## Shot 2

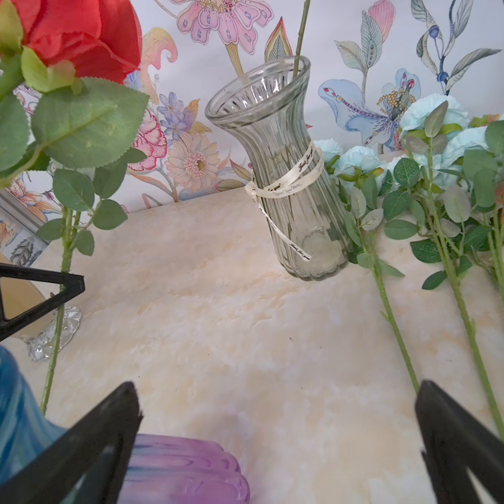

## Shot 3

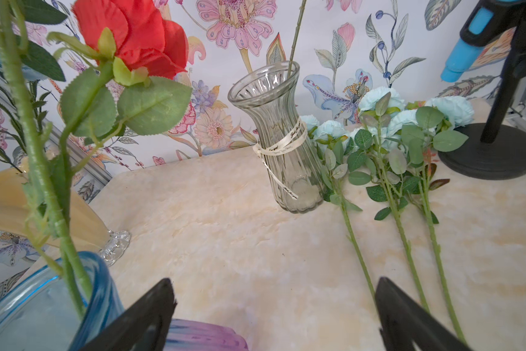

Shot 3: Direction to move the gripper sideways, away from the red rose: right.
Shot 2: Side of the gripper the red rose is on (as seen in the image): left
